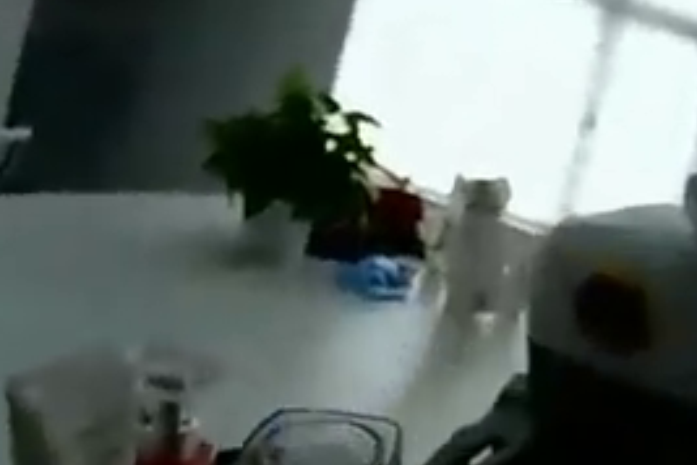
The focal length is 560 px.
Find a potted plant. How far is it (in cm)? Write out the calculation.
Pixel: (298, 160)
Edge pixels: (269, 110), (338, 227)
Apparent size = sqrt((338 - 269)**2 + (227 - 110)**2) = 136 px
True size ~ 27.6 cm
Distance from the camera = focal length * true size / apparent size = 560 * 27.6 / 136 = 113.6 cm
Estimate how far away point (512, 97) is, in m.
2.131
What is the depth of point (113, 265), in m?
0.833
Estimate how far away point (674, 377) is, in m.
0.124
